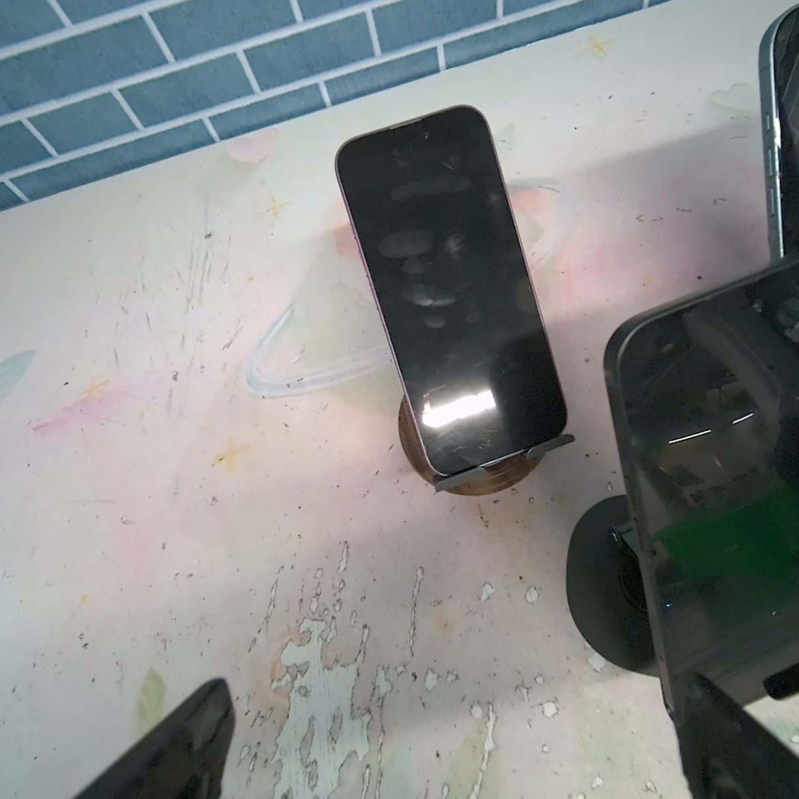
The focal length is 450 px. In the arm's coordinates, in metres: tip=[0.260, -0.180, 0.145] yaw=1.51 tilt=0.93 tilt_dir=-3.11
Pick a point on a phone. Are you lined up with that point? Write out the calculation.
Phone: pixel (735, 484)
Spot straight below the gripper: (478, 685)
Gap right in the image ≈ 0.085 m
Gap up in the image ≈ 0.052 m
Image right, in the arm's axes = (cos(yaw), sin(yaw)) = (cos(1.51), sin(1.51)) = (0.061, 0.998)
Image up, in the arm's axes = (-sin(yaw), cos(yaw)) = (-0.998, 0.061)
Move = gap right × image right + gap up × image up = 0.085 × (0.061, 0.998) + 0.052 × (-0.998, 0.061) = (-0.047, 0.088) m
Goal = tip + move = (0.260, -0.180) + (-0.047, 0.088) = (0.213, -0.092) m
Distance to move = √((-0.047)² + 0.088²) = 0.100 m
Lined up (within 0.02 m)? 0.100 ≥ 0.02, so no
